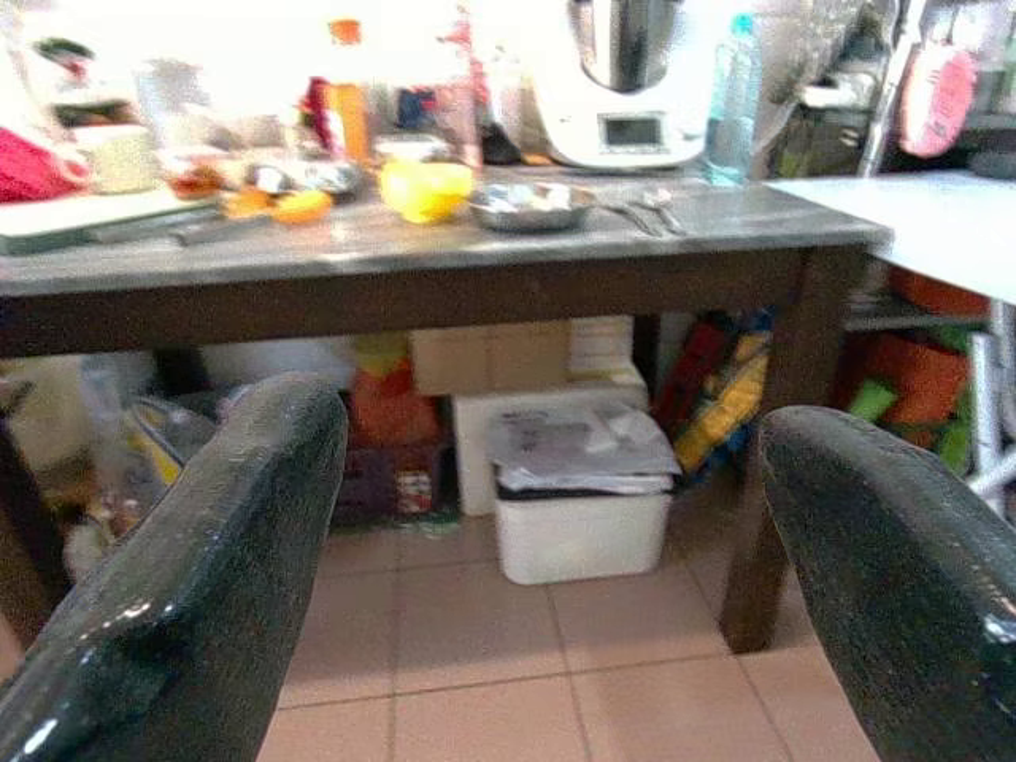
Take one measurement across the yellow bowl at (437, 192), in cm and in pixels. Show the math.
Physical span ≈ 10.8 cm
Opposite edges: (381, 192), (470, 192)
Apparent span = 470 - 381 = 89 px
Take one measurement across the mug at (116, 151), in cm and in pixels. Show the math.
Physical span ≈ 9.3 cm
Opposite edges: (113, 125), (121, 193)
Apparent span = sqrt((121 - 113)^2 + (193 - 125)^2) = 68 px
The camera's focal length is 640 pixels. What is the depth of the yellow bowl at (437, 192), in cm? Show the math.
Distance = focal length * physical span / apparent span = 640 * 10.8 / 89 = 77.7 cm
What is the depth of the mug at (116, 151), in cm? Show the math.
Distance = focal length * physical span / apparent span = 640 * 9.3 / 68 = 87.5 cm
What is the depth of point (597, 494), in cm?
109.2
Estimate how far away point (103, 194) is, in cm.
88.7
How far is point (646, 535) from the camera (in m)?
1.15
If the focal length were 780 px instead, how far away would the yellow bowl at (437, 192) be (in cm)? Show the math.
Distance = focal length * physical span / apparent span = 780 * 10.8 / 89 = 94.7 cm
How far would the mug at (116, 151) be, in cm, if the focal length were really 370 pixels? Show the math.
Distance = focal length * physical span / apparent span = 370 * 9.3 / 68 = 50.6 cm
